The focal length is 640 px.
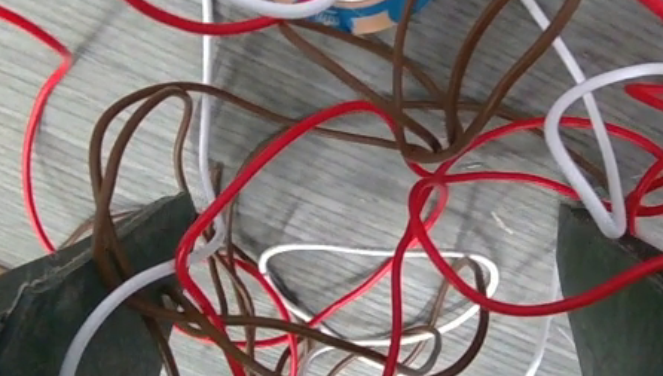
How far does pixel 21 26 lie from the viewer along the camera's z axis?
0.474 ft

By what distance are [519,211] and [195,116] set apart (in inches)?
3.19

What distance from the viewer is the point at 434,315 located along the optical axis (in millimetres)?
181

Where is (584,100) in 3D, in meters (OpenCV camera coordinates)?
(0.049, -0.017, 0.119)

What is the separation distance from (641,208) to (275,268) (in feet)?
0.318

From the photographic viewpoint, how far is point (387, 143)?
0.144m

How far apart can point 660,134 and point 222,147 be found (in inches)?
4.00

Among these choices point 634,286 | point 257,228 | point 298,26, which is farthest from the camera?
point 257,228

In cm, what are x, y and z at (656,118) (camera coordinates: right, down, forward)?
(7.0, -1.5, 13.1)

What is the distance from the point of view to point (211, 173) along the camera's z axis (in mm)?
160

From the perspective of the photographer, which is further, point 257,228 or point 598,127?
point 257,228

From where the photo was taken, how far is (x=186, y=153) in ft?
0.535

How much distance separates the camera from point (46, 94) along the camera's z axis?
0.517 feet

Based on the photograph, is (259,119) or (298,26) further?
(259,119)

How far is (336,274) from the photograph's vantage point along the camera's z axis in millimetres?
180

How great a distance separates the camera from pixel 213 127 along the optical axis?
0.156 meters

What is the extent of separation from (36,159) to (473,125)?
11.6 cm

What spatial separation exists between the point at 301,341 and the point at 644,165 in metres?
0.109

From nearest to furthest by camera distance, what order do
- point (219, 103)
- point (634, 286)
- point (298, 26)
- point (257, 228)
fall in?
point (634, 286), point (298, 26), point (219, 103), point (257, 228)

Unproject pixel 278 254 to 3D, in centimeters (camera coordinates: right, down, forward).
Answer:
(-1.4, 1.8, 18.0)

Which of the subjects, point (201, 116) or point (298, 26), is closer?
point (298, 26)

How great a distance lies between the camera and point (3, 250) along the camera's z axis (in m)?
0.201
